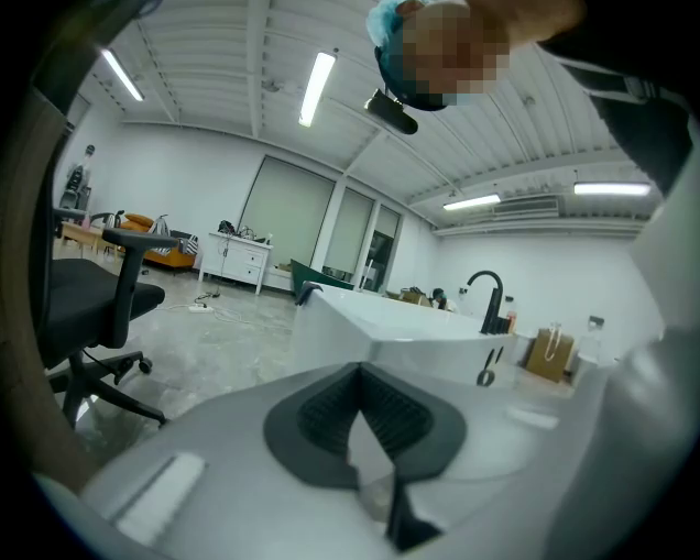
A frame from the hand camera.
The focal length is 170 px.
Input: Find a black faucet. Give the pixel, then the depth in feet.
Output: (493, 311), 1.7 feet
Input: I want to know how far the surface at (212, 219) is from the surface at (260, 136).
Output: The distance is about 5.6 feet.
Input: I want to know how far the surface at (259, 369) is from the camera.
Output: It's 2.6 feet away.
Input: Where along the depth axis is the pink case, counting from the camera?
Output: I'd need a view that shows the pink case, and this one doesn't.
